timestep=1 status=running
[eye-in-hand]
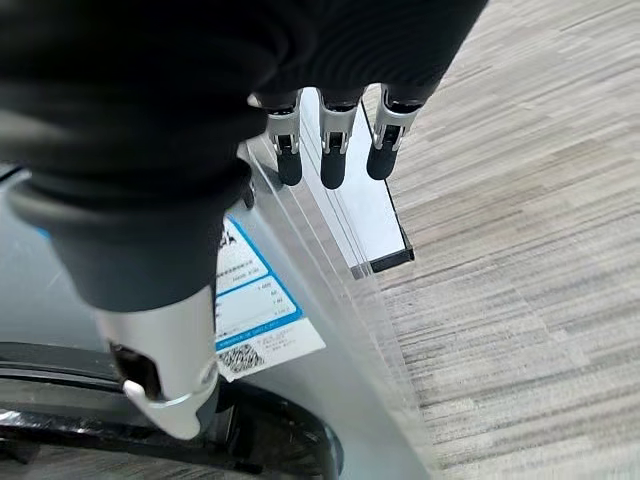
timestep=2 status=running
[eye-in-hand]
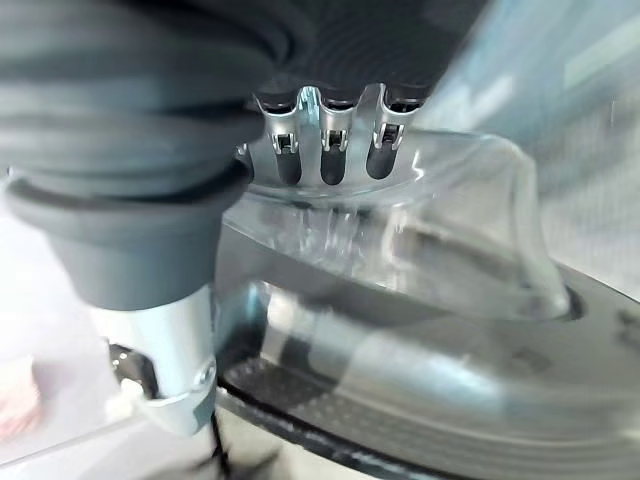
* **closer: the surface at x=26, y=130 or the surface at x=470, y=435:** The surface at x=26, y=130
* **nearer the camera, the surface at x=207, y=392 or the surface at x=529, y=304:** The surface at x=207, y=392
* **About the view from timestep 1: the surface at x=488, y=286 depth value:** 70 cm
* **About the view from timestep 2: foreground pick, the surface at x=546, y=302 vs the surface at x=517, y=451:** The surface at x=517, y=451
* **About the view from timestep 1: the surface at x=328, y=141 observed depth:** 15 cm
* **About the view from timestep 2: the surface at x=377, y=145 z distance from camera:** 16 cm
